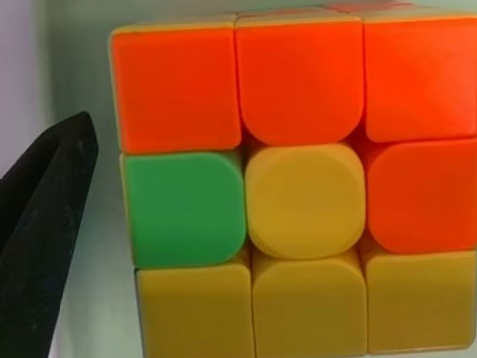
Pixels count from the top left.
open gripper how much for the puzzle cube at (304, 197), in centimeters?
I'd put it at 1.9 cm.
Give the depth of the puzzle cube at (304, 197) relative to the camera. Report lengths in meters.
I'd estimate 0.100 m.
